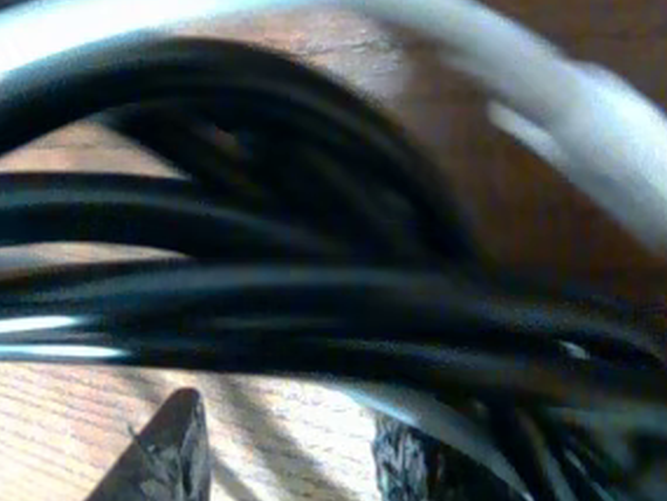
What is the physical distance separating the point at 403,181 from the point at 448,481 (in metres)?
0.028

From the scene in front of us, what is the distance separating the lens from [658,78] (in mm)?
64

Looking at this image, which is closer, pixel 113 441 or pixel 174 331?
pixel 174 331

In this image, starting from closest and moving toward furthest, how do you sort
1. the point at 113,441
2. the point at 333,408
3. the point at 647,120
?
1. the point at 647,120
2. the point at 333,408
3. the point at 113,441

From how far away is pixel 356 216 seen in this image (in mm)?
74

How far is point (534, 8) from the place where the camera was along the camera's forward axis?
0.065 meters

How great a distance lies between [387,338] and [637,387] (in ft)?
0.073

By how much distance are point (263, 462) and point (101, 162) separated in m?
0.052

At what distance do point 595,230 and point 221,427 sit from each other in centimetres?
6.9

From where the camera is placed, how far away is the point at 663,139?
0.066 metres

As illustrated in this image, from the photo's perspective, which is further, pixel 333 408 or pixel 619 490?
pixel 333 408

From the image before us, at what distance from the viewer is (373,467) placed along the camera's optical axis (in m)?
0.106

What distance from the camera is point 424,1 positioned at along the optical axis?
0.068 metres

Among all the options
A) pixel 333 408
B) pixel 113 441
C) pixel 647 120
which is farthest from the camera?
pixel 113 441

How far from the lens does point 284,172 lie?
75 millimetres

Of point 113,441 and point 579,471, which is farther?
point 113,441

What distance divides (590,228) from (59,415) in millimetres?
111

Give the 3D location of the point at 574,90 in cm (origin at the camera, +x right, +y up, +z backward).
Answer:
(2.1, 1.4, -6.6)

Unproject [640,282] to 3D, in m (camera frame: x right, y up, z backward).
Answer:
(0.029, -0.003, -0.074)

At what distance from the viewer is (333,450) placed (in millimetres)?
108

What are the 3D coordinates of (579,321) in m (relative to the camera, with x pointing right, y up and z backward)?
(0.022, -0.006, -0.070)

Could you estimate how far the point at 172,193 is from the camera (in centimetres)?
7.4

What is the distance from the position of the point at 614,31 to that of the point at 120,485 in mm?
59
